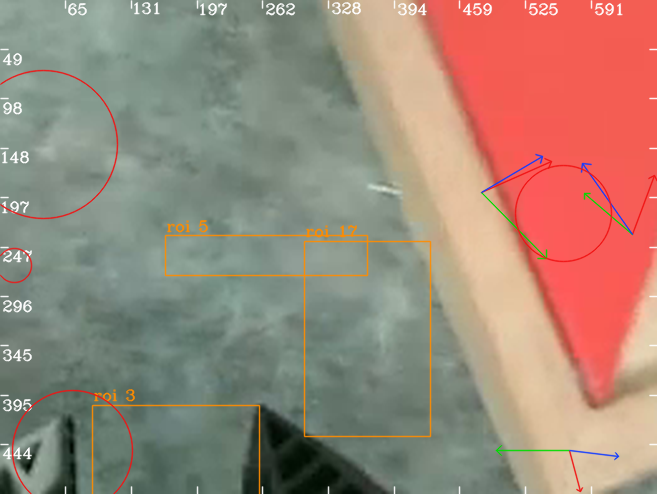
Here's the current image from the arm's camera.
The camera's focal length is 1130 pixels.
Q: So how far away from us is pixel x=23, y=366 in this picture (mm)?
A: 137
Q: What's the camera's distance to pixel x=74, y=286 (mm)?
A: 141
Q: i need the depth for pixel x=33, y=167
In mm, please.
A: 144
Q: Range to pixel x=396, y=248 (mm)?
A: 150
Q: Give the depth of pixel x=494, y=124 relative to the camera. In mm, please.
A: 150
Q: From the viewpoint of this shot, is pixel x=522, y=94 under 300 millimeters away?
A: Yes.
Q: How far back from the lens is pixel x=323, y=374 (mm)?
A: 144
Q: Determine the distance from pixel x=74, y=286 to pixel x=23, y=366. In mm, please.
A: 12
